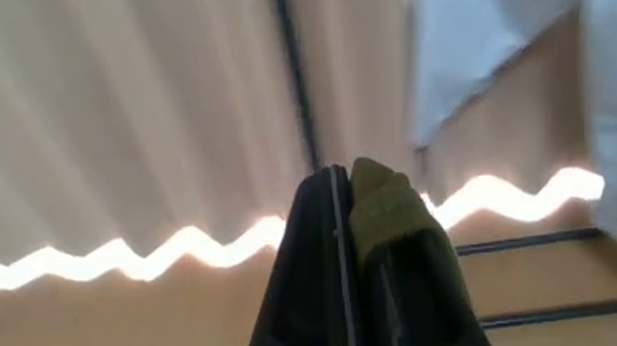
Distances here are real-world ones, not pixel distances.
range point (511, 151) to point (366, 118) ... 280 millimetres
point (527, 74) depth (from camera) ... 838 millimetres
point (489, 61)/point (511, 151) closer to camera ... point (489, 61)
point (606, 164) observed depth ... 693 millimetres
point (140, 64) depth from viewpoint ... 841 millimetres
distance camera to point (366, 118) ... 923 millimetres
